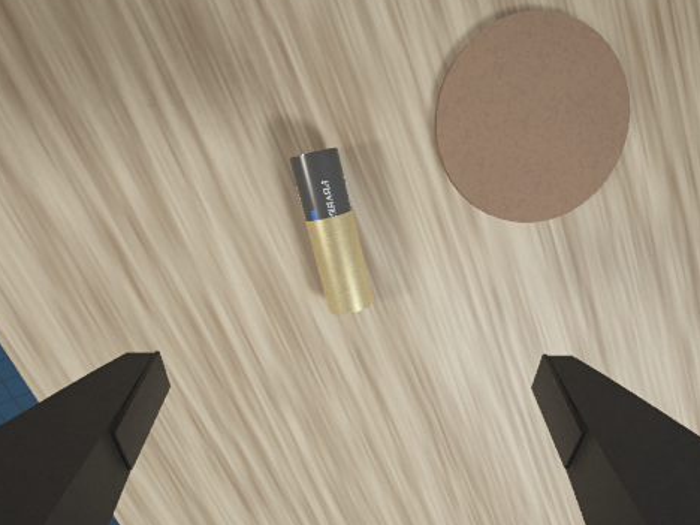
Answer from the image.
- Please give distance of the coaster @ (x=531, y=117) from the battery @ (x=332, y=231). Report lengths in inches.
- 4.1 inches.
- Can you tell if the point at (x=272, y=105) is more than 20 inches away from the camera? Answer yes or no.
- No.
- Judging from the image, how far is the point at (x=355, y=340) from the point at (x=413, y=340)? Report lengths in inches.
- 1.2 inches.
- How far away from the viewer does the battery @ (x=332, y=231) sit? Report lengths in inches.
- 7.2 inches.
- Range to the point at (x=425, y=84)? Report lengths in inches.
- 7.6 inches.
